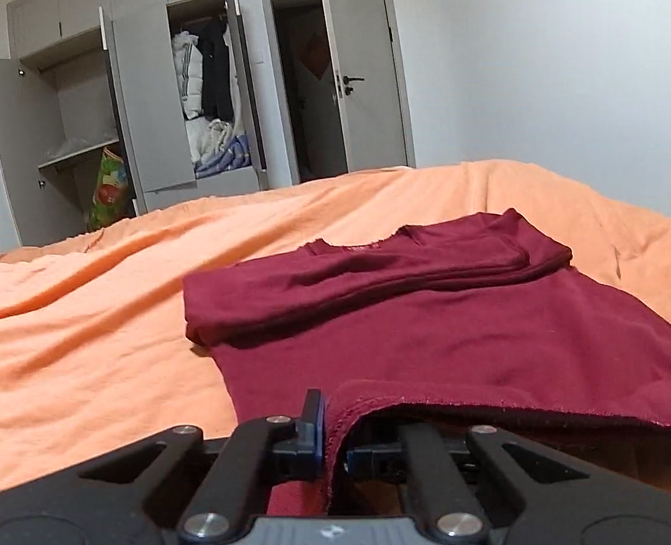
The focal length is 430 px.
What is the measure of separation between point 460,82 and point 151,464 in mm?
3158

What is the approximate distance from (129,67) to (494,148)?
2539mm

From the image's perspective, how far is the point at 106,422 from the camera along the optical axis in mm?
299

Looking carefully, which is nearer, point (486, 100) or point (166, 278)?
point (166, 278)

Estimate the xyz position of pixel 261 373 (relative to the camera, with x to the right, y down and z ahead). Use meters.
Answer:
(-0.061, 0.082, 0.343)

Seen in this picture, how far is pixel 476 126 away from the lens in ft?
8.973

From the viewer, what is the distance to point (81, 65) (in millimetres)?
2903

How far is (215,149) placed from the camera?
2.944m

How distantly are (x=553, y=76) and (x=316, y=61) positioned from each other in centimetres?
184.1

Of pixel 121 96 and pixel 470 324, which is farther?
pixel 121 96

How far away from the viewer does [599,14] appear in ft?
4.256

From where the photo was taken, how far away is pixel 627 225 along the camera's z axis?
1.714 ft

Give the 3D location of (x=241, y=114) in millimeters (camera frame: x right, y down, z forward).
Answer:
(-665, -1139, 2905)

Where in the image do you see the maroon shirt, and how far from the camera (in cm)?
(475, 333), 33.8 cm

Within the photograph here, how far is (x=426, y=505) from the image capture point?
0.064m

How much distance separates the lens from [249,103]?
9.164 ft

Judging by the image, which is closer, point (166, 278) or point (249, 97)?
point (166, 278)

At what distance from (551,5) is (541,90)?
47.2 cm
